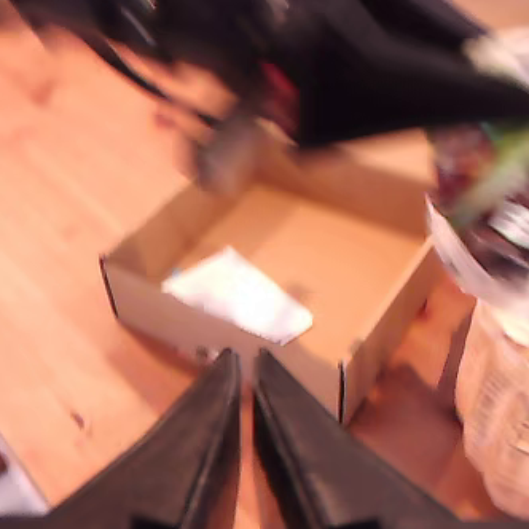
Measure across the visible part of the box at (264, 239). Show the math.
Physical span ≈ 20.5 cm
Opposite edges: (176, 193), (413, 318)
Span in pixels = √((413 − 176)² + (318 − 193)²) = 268 px
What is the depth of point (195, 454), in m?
0.091
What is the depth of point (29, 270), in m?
0.613
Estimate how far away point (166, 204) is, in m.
0.558
